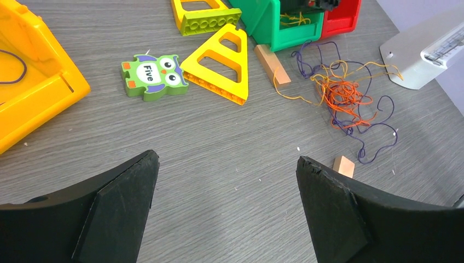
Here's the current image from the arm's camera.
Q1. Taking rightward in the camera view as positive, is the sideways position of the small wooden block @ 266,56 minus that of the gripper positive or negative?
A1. positive

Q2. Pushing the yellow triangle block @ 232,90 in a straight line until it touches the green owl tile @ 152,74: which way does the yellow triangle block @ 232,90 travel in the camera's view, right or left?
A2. left

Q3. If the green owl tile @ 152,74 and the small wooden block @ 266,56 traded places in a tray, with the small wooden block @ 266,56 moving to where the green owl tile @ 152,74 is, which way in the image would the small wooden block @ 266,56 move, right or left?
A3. left

